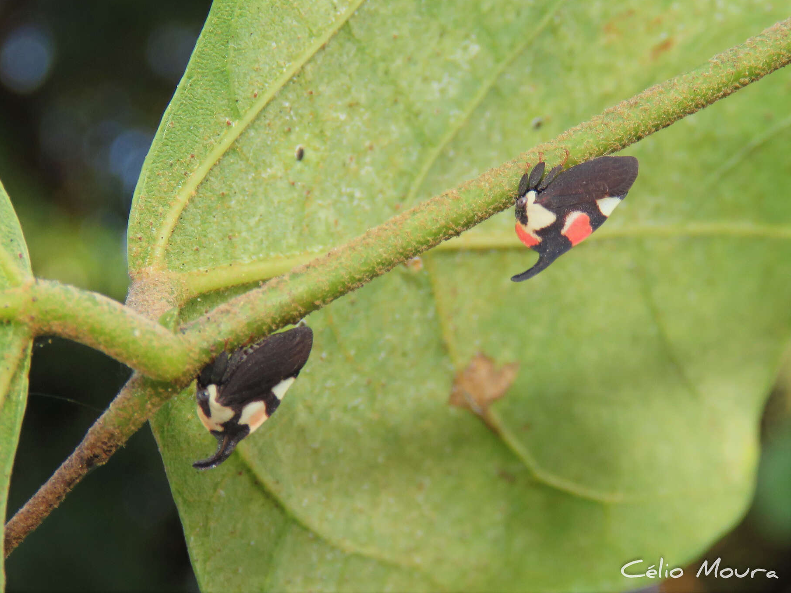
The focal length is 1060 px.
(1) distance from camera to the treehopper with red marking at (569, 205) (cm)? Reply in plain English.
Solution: The camera sees the treehopper with red marking at (569, 205) at a depth of 6.1 centimetres.
